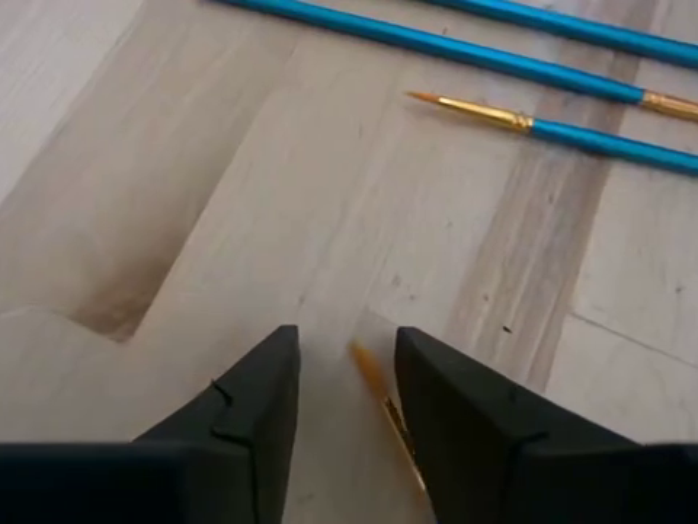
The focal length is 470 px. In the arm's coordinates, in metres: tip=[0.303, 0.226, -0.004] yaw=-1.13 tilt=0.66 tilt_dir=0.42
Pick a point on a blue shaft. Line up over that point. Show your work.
Blue shaft: pixel (505, 63)
Where the gripper would land: (343, 343)
Error right in the picture: about 0.043 m
Error up in the picture: about 0.072 m
Picture right, in the arm's axes = (cos(yaw), sin(yaw)) = (cos(-1.13), sin(-1.13)) = (0.427, -0.904)
Picture up, in the arm's axes = (-sin(yaw), cos(yaw)) = (0.904, 0.427)
Move = error right * picture right + error up * picture up = 0.043 * (0.427, -0.904) + 0.072 * (0.904, 0.427) = (0.083, -0.008) m
Goal = tip + move = (0.303, 0.226) + (0.083, -0.008) = (0.386, 0.218) m
Distance to move = sqrt(0.083^2 + (-0.008)^2) = 0.083 m
Lined up before the move (within 0.02 m)? 0.083 >= 0.02, so no
